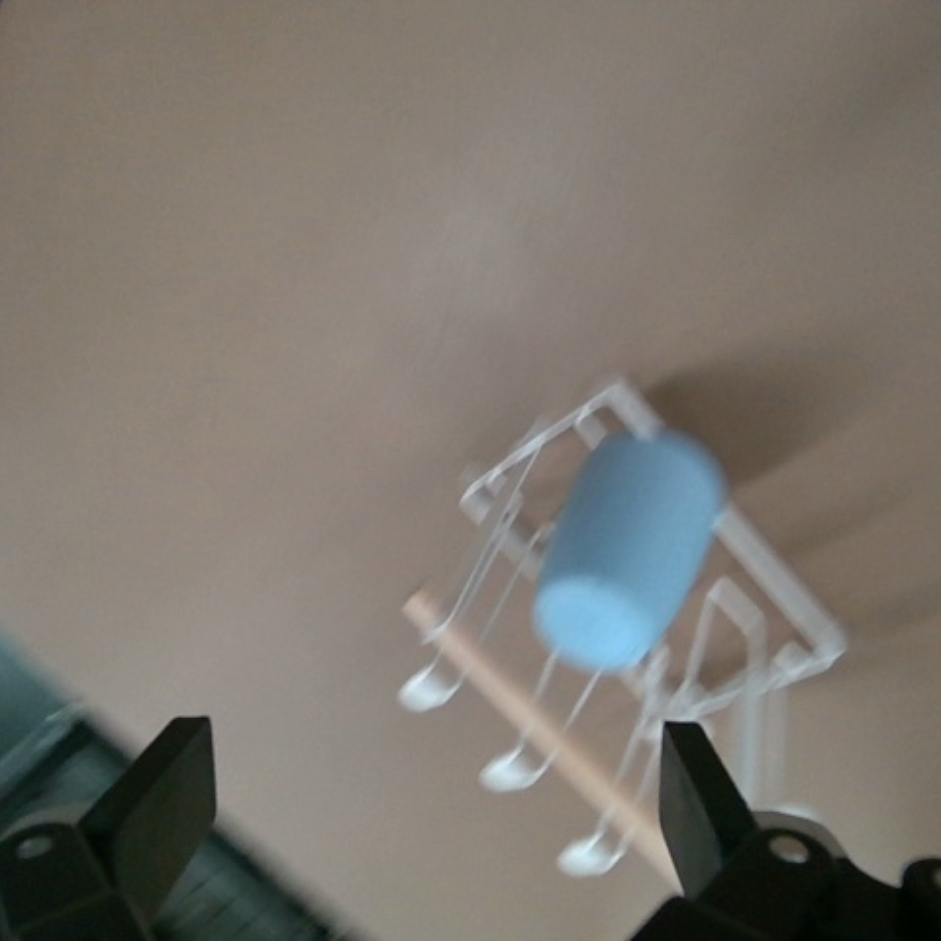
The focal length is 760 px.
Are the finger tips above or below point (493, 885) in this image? In the image, the finger tips are above point (493, 885).
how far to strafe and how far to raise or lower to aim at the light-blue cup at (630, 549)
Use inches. Lining up the fingers on the light-blue cup at (630, 549) means moving them 2.8 inches right and 0.7 inches up.
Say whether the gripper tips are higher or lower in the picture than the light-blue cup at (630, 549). In the picture, the gripper tips appear lower than the light-blue cup at (630, 549).
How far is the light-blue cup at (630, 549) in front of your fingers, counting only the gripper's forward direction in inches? In the gripper's forward direction, the gap from the tips to the light-blue cup at (630, 549) measures 6.3 inches.
